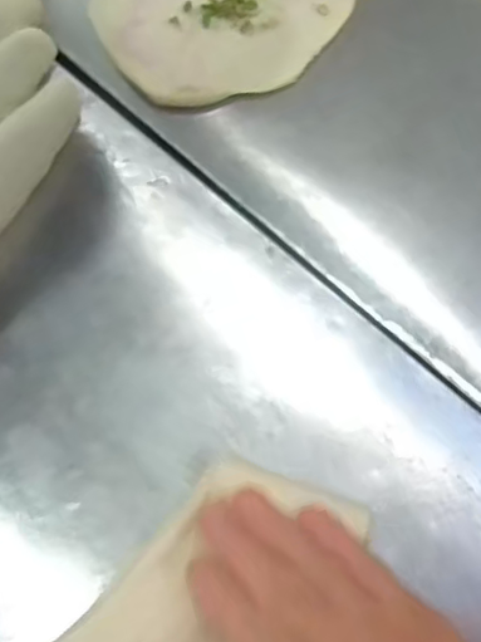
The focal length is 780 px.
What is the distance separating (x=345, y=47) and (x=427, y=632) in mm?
329

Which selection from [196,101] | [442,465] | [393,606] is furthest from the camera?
[196,101]

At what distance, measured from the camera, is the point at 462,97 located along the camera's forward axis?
1.526 feet

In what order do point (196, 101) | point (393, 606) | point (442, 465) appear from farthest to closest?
1. point (196, 101)
2. point (442, 465)
3. point (393, 606)

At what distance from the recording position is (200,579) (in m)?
0.35

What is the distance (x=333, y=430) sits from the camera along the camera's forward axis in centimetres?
40.7

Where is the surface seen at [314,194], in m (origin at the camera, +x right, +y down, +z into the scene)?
(0.043, -0.074, 0.445)

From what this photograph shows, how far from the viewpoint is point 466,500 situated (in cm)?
39.7

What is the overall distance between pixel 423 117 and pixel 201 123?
5.36 inches

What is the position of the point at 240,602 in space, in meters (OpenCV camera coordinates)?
(0.001, 0.116, 0.341)

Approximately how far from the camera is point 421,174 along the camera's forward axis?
0.45 metres

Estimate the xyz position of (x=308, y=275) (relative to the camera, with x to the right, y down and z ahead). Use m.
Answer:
(0.038, -0.025, 0.429)

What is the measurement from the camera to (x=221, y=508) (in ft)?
1.18

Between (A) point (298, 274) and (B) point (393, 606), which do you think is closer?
(B) point (393, 606)

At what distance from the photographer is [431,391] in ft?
1.34

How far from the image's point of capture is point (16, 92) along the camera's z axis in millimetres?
450

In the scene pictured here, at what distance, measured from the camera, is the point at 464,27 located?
1.568 ft

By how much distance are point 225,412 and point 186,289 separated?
2.69 inches

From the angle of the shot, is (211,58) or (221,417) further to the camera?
(211,58)

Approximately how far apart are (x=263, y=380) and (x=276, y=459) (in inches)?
1.58

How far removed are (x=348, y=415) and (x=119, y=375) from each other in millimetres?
120

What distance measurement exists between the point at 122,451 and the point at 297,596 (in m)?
0.12
